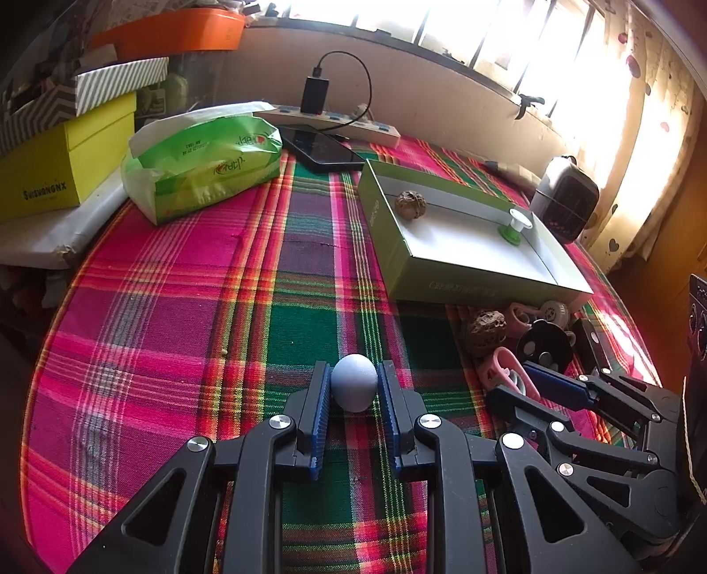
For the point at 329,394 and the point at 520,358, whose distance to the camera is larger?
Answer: The point at 520,358
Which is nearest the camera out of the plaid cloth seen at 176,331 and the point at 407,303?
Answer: The plaid cloth seen at 176,331
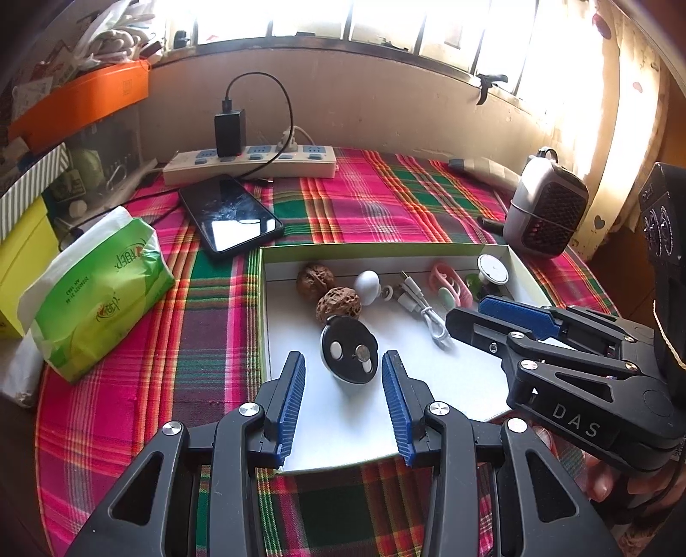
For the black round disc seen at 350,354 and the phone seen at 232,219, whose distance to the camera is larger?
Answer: The phone
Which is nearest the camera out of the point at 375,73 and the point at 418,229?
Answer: The point at 418,229
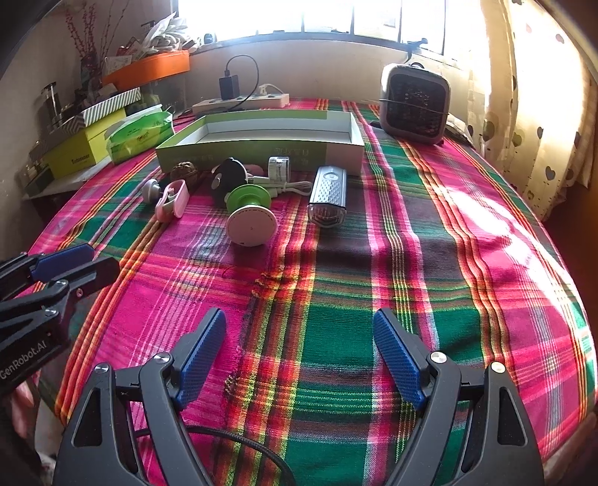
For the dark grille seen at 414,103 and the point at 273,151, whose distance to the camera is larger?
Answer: The dark grille seen at 414,103
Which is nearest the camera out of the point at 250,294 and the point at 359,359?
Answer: The point at 359,359
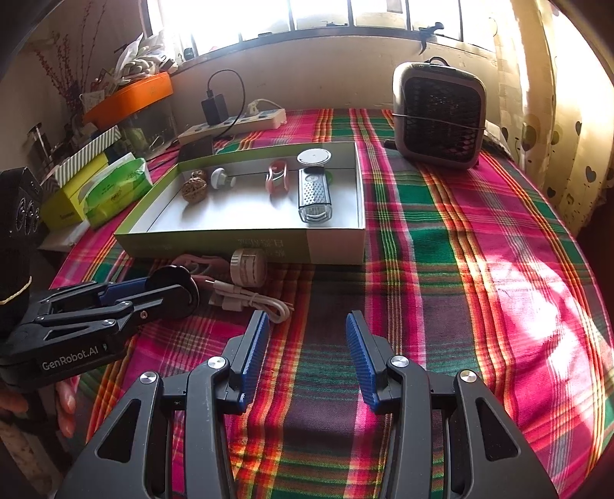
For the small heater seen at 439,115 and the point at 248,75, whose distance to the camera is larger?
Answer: The point at 248,75
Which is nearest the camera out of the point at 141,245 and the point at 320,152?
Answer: The point at 141,245
